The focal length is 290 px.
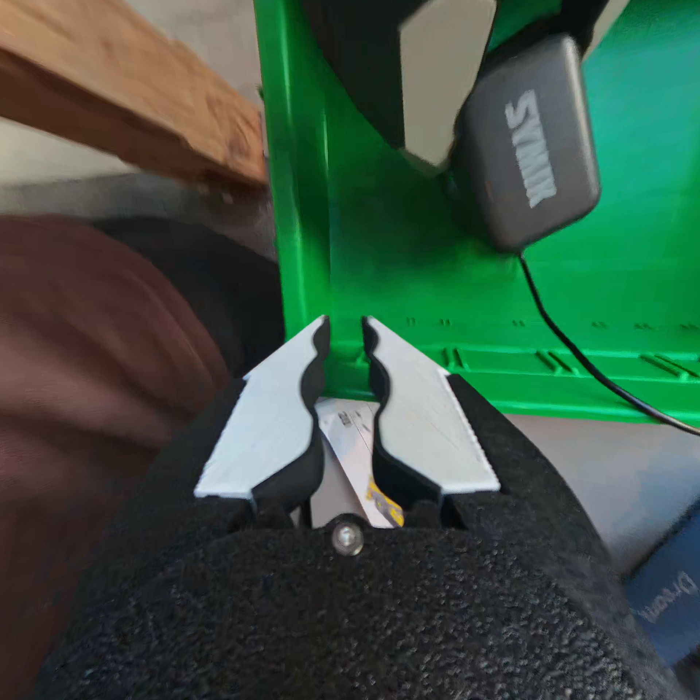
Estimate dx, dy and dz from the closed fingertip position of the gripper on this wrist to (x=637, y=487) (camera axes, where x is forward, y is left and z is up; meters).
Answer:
(0.067, -0.216, -0.117)

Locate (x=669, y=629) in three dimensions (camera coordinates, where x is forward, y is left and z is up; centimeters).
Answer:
(20.1, -21.9, -19.2)

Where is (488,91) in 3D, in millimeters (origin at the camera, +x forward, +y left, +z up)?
(104, -49, 91)

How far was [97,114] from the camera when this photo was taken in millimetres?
439

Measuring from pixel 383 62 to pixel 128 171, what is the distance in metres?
1.26

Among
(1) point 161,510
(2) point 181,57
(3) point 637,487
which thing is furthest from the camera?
(2) point 181,57

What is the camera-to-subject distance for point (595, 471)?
223 millimetres

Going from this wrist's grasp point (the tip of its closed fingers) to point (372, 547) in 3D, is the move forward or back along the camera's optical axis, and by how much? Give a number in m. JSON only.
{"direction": "back", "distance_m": 0.102}

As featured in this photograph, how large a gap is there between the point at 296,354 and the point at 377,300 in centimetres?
12.3

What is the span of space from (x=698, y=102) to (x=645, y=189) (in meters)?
0.04

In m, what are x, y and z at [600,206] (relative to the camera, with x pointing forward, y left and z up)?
(0.171, -0.146, 0.084)

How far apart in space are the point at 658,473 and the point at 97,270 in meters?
0.40

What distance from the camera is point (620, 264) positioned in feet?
0.58

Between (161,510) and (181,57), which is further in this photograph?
(181,57)

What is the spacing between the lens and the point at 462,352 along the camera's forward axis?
160 mm

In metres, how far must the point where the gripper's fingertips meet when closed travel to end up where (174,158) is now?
0.71

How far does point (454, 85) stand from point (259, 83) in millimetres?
993

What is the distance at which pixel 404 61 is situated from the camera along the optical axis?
0.223 feet

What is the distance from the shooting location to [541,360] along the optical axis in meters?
0.15

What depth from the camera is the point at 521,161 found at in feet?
0.38

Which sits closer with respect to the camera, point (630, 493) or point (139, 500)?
point (139, 500)

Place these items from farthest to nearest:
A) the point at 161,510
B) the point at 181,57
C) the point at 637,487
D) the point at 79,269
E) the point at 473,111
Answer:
the point at 181,57, the point at 637,487, the point at 79,269, the point at 473,111, the point at 161,510

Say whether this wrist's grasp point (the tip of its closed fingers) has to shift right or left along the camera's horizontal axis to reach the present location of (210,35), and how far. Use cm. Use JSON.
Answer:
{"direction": "left", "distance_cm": 37.1}

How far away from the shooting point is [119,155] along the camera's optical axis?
23.17 inches

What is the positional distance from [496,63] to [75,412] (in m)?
0.21

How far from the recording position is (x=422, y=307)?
21.1cm

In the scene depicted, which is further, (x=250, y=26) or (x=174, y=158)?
(x=250, y=26)
